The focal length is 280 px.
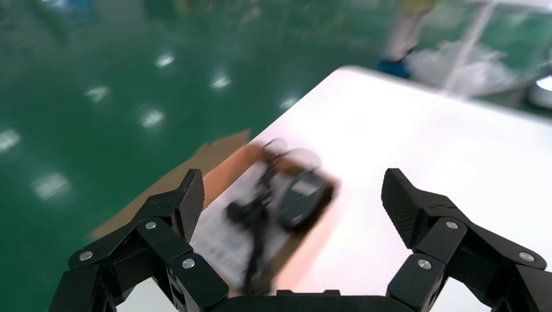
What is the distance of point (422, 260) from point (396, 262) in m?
0.354

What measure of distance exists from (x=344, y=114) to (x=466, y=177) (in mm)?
261

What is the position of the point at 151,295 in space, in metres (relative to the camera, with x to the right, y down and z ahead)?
(-0.165, 0.179, 0.370)

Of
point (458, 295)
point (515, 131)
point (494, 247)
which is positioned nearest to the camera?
point (494, 247)

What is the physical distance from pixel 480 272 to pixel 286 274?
314mm

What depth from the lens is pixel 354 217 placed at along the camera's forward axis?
0.447 m

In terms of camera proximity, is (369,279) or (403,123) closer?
(369,279)

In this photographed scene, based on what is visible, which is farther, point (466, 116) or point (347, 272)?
point (466, 116)

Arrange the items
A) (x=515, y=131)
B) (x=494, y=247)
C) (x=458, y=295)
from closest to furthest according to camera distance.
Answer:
(x=494, y=247) → (x=458, y=295) → (x=515, y=131)

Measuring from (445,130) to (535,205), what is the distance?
198mm

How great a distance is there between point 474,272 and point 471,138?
0.573 m

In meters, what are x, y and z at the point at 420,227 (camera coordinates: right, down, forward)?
(0.061, 0.029, 0.121)

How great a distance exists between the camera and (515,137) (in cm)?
56.7

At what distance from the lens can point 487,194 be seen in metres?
0.473

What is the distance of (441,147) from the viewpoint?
0.550m

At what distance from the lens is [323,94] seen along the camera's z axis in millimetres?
671

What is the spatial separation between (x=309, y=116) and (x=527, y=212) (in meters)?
0.411

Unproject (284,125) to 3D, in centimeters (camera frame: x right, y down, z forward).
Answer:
(1.6, -7.2, 59.7)

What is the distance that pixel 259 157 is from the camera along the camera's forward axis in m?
0.519

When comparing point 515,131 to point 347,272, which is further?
point 515,131

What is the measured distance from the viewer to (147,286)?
0.378 m

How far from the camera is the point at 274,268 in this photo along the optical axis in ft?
1.279

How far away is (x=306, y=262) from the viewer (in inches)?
15.70
